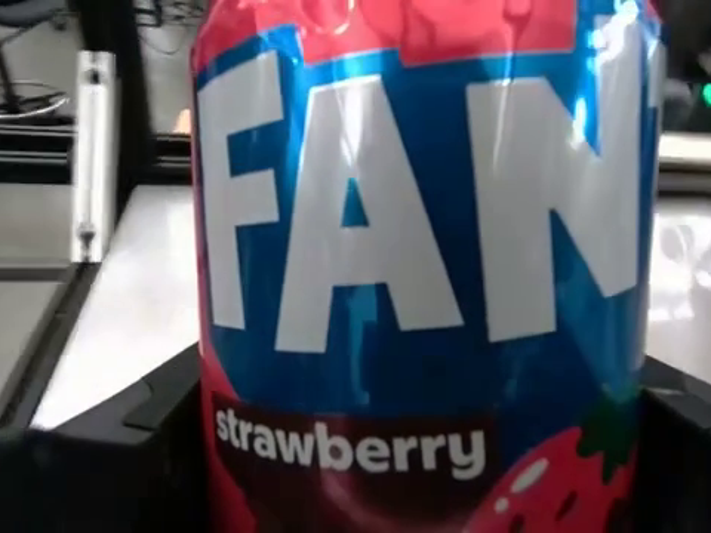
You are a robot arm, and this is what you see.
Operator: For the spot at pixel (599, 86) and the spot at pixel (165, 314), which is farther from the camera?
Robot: the spot at pixel (165, 314)
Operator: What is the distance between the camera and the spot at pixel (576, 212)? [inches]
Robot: roughly 2.2 inches
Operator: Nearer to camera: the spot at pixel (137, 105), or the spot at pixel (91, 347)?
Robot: the spot at pixel (91, 347)
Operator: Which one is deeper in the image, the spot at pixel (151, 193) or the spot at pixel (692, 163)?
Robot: the spot at pixel (692, 163)
